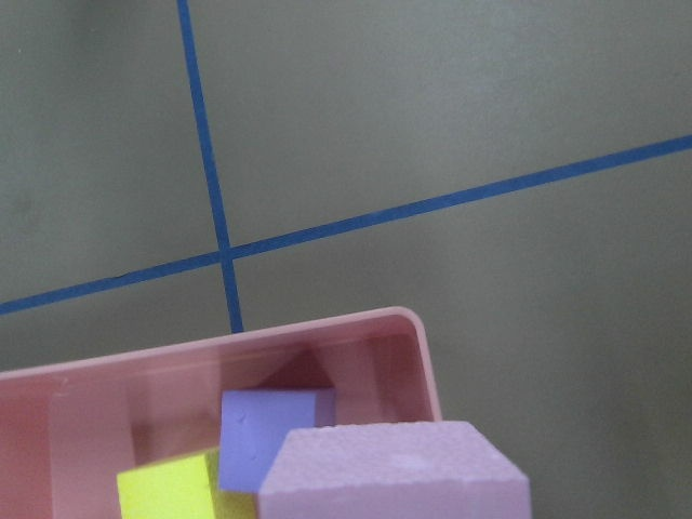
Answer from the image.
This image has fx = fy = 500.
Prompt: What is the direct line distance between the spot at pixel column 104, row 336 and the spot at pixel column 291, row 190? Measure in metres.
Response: Straight line: 0.196 m.

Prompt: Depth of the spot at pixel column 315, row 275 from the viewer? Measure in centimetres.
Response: The camera is 38.7 cm from the spot at pixel column 315, row 275.

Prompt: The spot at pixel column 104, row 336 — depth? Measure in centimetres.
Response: Depth: 41.1 cm.

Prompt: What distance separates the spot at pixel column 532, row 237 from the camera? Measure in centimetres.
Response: Around 36.1 cm.

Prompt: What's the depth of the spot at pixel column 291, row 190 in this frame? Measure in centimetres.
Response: I'd estimate 40.1 cm.

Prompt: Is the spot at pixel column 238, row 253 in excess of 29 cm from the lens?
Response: yep

